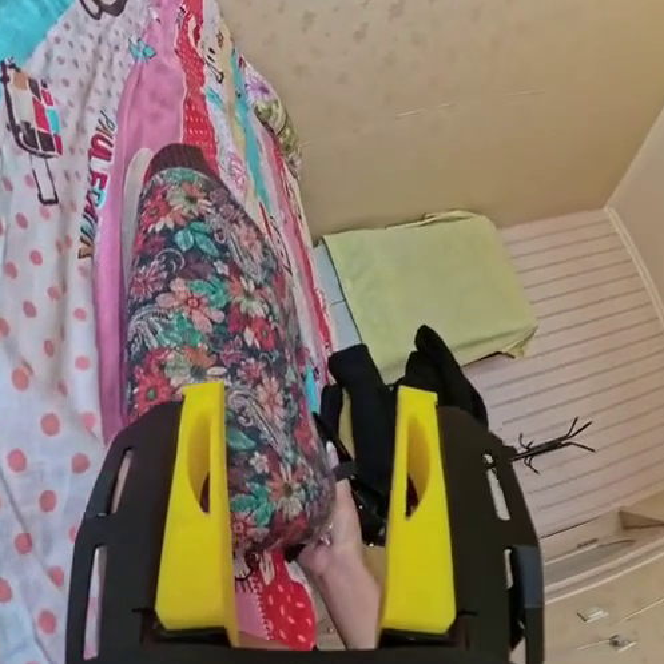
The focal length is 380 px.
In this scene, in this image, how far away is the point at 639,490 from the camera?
5.933ft

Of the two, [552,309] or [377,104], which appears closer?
[377,104]

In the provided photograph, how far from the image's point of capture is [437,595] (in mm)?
59

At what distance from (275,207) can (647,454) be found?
2.59 metres

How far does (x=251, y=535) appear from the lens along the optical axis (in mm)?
188

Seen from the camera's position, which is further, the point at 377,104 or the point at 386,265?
the point at 386,265

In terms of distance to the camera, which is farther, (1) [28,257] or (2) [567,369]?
(2) [567,369]

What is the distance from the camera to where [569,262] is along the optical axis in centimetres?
225.9

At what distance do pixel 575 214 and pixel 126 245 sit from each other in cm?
292.7

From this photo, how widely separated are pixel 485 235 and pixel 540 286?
503mm

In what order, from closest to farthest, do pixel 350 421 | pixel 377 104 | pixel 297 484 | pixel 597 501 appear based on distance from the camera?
pixel 297 484
pixel 350 421
pixel 377 104
pixel 597 501

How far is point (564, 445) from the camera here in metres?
1.95

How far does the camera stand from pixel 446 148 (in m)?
1.73

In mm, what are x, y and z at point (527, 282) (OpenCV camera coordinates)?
(1244, -351, 2265)

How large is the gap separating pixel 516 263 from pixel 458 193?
636mm

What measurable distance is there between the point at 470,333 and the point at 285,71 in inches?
59.95

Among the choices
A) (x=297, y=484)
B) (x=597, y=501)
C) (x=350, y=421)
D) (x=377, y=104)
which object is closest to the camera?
(x=297, y=484)

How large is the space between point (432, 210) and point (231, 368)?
214.4 centimetres

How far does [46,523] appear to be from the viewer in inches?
4.80

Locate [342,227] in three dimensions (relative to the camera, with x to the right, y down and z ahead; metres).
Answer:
(0.062, -0.587, 2.106)

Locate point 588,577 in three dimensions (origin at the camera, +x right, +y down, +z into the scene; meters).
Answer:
(1.084, 0.949, 1.122)

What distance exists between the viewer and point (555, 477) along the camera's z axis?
1.90 metres

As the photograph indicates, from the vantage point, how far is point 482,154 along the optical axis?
178.6 centimetres
